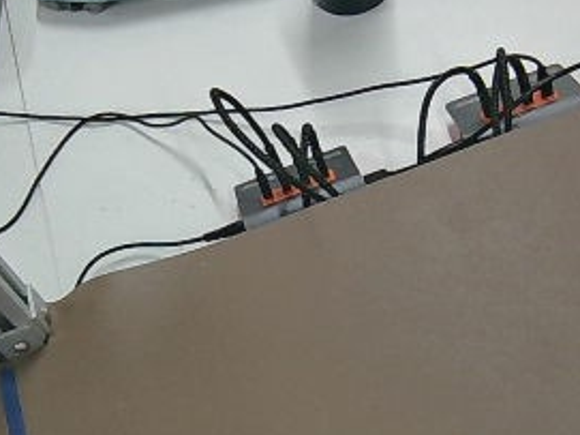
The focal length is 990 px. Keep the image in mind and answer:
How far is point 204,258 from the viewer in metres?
0.619

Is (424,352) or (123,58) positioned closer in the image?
(424,352)

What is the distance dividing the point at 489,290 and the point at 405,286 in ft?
0.157

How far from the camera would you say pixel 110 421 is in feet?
1.864

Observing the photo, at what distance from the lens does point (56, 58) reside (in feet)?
2.987

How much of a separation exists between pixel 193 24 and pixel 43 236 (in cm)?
24.0

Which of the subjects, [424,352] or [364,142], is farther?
[364,142]

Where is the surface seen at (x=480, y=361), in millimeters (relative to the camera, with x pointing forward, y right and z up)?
(541, 105, -79)

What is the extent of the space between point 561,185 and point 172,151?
34.5 cm

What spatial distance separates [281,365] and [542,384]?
14.6 cm

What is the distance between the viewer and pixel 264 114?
81.5 centimetres

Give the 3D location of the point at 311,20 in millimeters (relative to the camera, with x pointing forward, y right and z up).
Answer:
(867, 19, 170)

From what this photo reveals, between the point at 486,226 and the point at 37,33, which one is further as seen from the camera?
the point at 37,33

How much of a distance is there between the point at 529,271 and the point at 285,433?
16.7cm

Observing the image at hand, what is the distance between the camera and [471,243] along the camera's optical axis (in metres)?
0.584

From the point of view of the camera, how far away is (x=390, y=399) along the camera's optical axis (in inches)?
21.22

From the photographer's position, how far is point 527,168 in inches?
23.82

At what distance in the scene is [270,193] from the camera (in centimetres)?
72.8

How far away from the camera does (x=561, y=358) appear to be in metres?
0.532

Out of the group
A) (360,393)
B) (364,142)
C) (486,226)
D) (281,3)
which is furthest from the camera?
(281,3)

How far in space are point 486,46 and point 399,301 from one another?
315 millimetres

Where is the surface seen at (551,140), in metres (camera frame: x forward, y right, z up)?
(0.613, 0.161, 0.047)

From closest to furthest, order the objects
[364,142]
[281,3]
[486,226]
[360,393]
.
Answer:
[360,393], [486,226], [364,142], [281,3]
